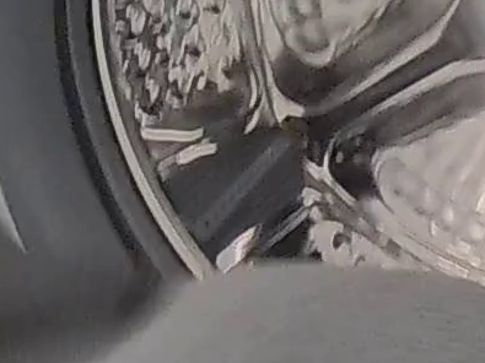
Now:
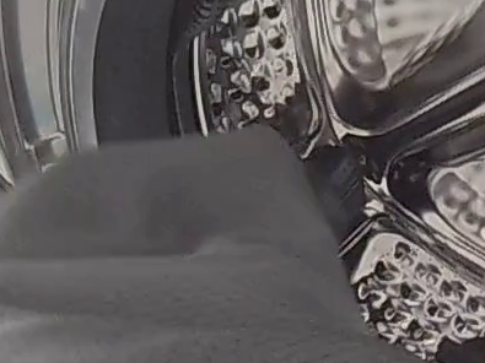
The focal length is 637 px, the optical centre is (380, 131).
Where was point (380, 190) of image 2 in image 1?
[320, 174]
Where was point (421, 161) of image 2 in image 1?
[365, 141]
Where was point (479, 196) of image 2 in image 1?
[428, 186]
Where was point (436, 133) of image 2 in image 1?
[381, 108]
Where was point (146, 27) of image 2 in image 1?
out of view
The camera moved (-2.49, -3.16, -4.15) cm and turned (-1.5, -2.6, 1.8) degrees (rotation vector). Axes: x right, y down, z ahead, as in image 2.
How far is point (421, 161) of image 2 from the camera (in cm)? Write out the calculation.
Same point in image 1: (365, 141)
Lens distortion: small
Corrected for the turn = (365, 141) rotated by (1.5, 2.6, -1.8) degrees = (394, 124)
Shift in y = 124 - 161 = -37 px
Pixels from centre = 124 - 131 = -7 px
Depth = (focal length × move down - pixels from centre × move ahead) / shift = (637 × (-3.16) - (-7) × (-4.15)) / (-37) = (-2012.92 - 29.05) / (-37) = -2041.97 / (-37) = 55.2 cm
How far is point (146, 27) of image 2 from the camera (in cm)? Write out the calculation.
Same point in image 1: out of view, so can't triangulate
Estimated depth ≈ 26.6 cm
